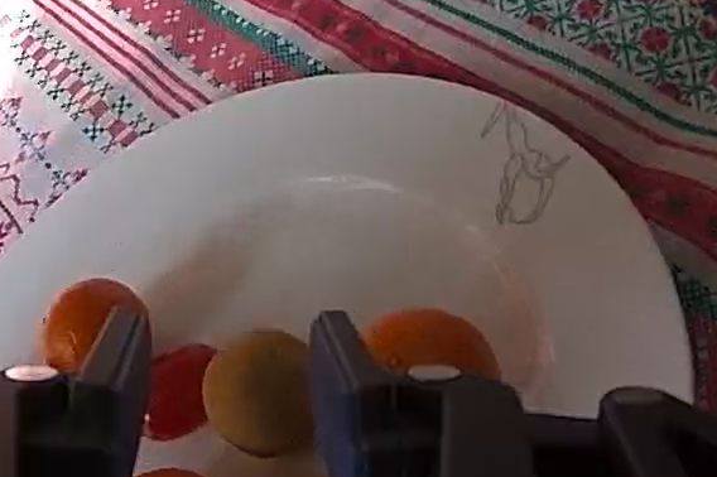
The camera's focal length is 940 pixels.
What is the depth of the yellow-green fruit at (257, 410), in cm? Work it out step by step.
Physical span ≈ 2.9 cm
Endpoints: (254, 330), (260, 459)
Span in the image = sqrt((260 - 254)^2 + (459 - 330)^2) = 129 px
Depth = focal length * physical span / span in the image = 940 * 2.9 / 129 = 21.1 cm
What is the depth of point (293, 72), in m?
0.286
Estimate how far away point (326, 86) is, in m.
0.261
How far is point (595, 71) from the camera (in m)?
0.226
